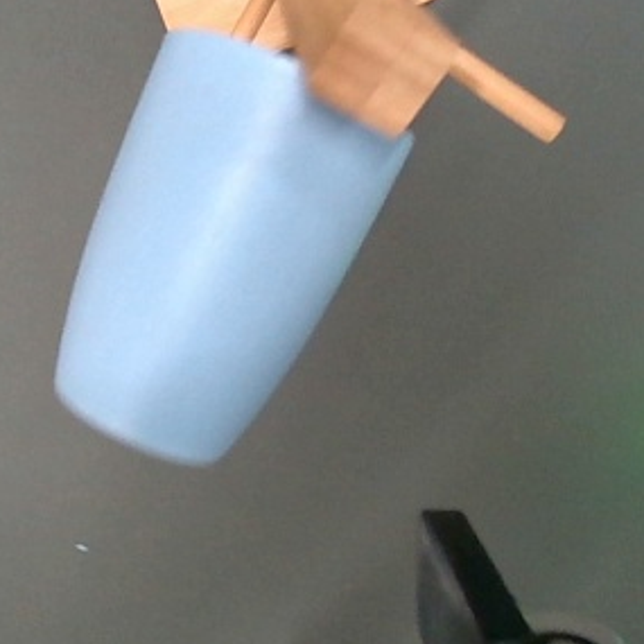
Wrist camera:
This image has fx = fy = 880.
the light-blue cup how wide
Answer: Roughly 67 mm.
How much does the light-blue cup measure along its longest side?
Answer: Roughly 105 mm.
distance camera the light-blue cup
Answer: Roughly 217 mm.
